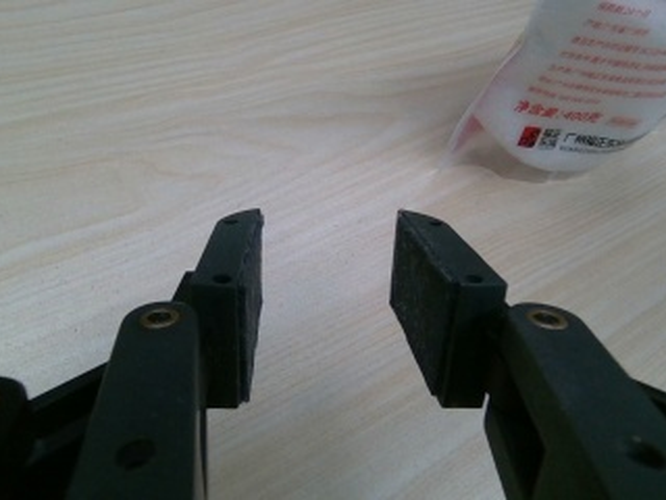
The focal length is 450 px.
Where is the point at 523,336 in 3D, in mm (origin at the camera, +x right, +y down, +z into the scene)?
(29, 13, 72)

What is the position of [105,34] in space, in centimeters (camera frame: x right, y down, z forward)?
(-11.1, -10.5, 21.0)

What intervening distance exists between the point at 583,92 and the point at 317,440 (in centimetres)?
15.9

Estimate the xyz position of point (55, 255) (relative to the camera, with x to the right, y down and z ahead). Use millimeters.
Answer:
(-94, 2, 145)

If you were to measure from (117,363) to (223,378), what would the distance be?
2.4 centimetres

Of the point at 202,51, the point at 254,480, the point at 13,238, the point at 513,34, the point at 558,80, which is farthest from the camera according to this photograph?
the point at 513,34

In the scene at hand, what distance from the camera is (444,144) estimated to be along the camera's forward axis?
0.727 ft

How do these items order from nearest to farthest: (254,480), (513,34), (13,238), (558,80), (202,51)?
1. (254,480)
2. (13,238)
3. (558,80)
4. (202,51)
5. (513,34)

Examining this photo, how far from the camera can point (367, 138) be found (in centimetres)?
21.2

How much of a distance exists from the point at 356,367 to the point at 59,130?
14.9cm

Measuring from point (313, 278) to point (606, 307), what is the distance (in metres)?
0.121

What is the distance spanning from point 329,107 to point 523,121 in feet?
0.281

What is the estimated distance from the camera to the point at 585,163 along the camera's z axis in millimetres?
215

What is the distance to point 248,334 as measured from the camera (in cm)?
8.3

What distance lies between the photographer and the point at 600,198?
22.6 cm

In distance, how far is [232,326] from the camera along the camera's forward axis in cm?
8.0

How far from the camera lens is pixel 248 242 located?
0.095 m

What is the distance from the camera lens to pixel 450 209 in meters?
0.199

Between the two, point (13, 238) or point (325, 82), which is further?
point (325, 82)

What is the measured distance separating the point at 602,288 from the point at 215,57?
0.204 metres

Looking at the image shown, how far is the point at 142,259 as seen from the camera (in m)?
0.153

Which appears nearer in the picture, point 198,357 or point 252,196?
point 198,357

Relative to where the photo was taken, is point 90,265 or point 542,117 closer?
point 90,265
